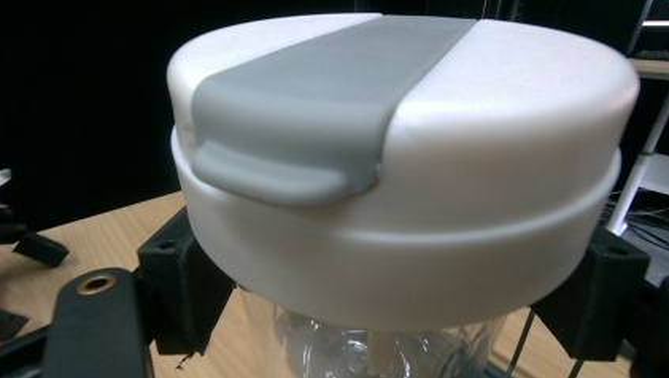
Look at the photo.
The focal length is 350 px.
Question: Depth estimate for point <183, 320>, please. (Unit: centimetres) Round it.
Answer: 7 centimetres

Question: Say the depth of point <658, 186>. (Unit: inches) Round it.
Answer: 54 inches

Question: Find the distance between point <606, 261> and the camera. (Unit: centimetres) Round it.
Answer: 6 centimetres

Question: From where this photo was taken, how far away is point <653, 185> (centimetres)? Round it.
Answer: 139 centimetres

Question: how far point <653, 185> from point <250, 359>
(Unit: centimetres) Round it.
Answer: 178 centimetres

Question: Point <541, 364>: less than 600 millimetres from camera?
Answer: yep

